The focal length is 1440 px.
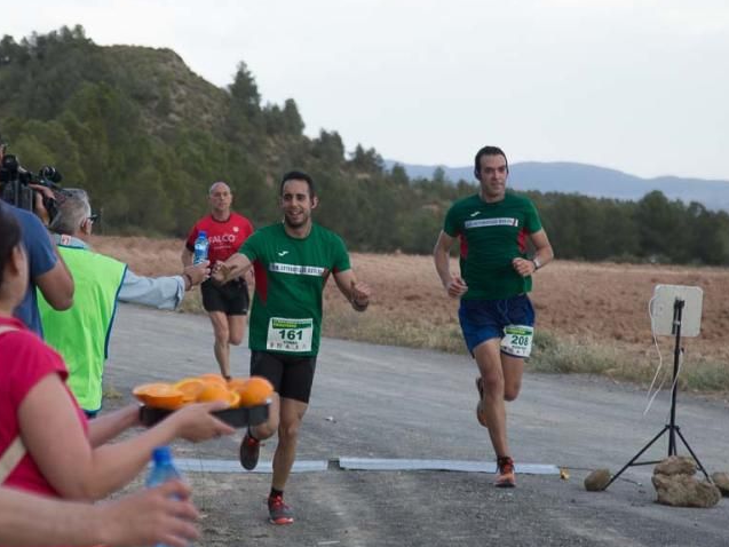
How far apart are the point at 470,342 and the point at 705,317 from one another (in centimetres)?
3100

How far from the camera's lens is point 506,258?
35.0 ft

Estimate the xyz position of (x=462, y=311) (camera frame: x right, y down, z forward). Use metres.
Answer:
(0.74, 0.29, 10.89)

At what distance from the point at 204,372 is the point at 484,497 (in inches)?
334

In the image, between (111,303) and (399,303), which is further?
(399,303)

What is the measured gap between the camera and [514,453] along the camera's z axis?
42.3 feet

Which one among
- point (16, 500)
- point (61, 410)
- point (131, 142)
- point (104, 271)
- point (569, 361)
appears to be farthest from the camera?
point (131, 142)

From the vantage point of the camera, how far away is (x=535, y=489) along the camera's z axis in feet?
35.1

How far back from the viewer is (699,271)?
229 feet

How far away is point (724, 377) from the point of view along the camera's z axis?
793 inches

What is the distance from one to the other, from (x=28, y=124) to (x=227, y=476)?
65.0 m

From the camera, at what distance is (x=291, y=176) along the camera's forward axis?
9296 mm

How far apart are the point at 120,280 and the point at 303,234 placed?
315 cm

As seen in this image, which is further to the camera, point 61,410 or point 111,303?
point 111,303

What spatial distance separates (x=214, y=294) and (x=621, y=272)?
5030cm

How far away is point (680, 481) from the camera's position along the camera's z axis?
1020 cm

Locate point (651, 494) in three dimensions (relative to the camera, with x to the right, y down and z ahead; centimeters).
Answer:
(210, 163, 1068)

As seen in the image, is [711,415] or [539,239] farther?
[711,415]

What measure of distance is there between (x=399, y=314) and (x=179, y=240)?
36.8 m

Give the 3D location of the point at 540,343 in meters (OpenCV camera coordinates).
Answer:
(2.90, 1.16, 23.93)

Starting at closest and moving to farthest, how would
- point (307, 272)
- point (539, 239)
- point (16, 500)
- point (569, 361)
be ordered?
point (16, 500) < point (307, 272) < point (539, 239) < point (569, 361)

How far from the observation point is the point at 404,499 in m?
10.2

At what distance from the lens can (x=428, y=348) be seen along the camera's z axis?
969 inches
